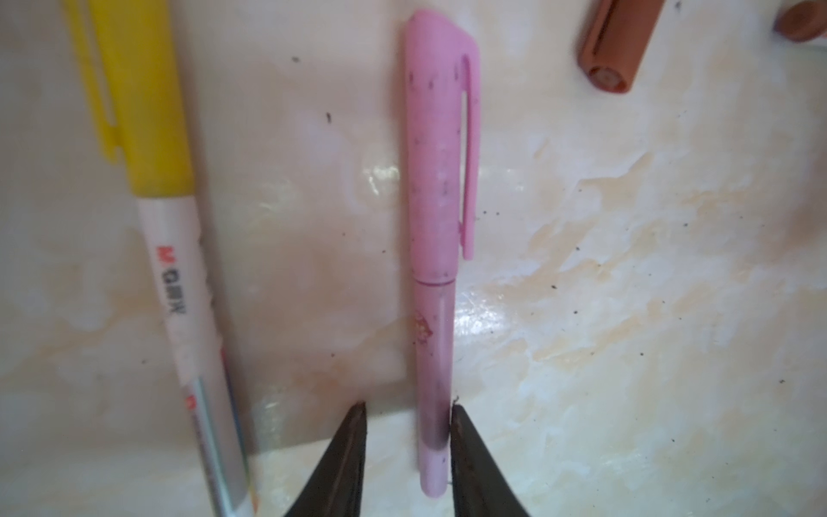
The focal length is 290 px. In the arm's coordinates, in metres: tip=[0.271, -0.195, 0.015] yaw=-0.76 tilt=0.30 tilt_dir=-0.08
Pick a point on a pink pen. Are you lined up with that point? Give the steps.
Pink pen: at (436, 341)
Spot straight below the gripper: (400, 406)
Offset right in the picture ≈ 0.009 m
Offset up in the picture ≈ 0.029 m
Picture right, in the arm's axes = (cos(yaw), sin(yaw)) = (cos(-0.76), sin(-0.76)) = (0.725, -0.689)
Picture up, in the arm's axes = (-sin(yaw), cos(yaw)) = (0.689, 0.725)
Move = offset right × picture right + offset up × picture up = 0.009 × (0.725, -0.689) + 0.029 × (0.689, 0.725) = (0.027, 0.015) m
Target = tip + move = (0.271, -0.195) + (0.027, 0.015) = (0.298, -0.180) m
Distance to move = √(0.027² + 0.015²) = 0.031 m
Lined up (within 0.02 m)? 0.031 ≥ 0.02, so no
